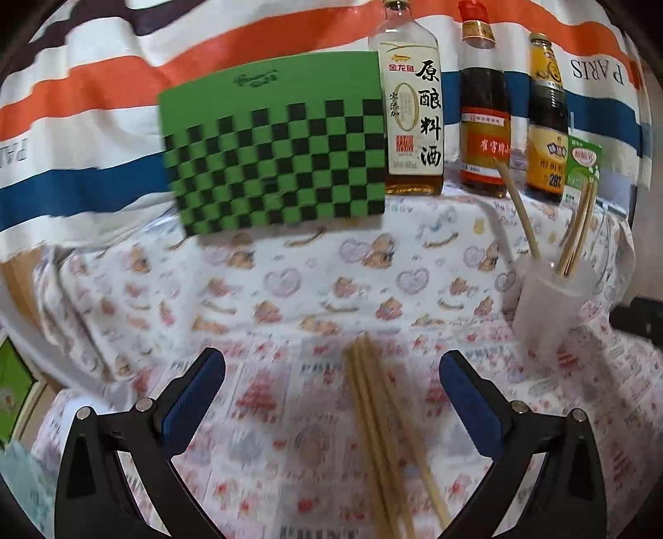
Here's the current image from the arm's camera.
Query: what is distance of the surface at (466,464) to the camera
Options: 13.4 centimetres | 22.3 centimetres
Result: 13.4 centimetres
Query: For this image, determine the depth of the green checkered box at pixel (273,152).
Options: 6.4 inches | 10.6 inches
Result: 6.4 inches
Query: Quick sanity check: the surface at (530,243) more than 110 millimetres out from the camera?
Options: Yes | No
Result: Yes
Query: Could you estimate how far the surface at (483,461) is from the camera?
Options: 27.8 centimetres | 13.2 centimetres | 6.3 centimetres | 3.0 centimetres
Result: 13.2 centimetres
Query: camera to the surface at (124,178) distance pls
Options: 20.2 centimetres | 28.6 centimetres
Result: 20.2 centimetres
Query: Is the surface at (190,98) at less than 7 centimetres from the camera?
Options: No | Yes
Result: No
